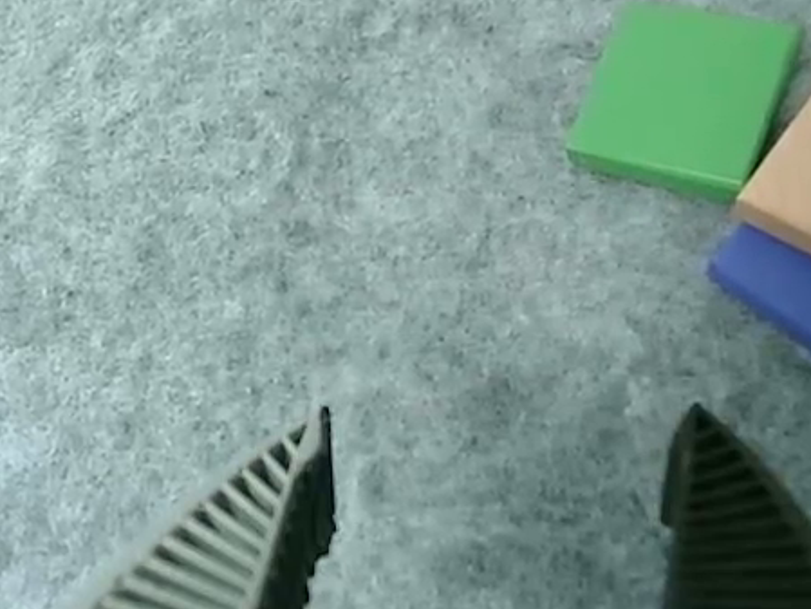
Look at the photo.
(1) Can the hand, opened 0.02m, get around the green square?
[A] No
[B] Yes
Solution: A
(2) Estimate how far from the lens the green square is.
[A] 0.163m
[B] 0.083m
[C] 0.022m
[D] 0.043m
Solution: A
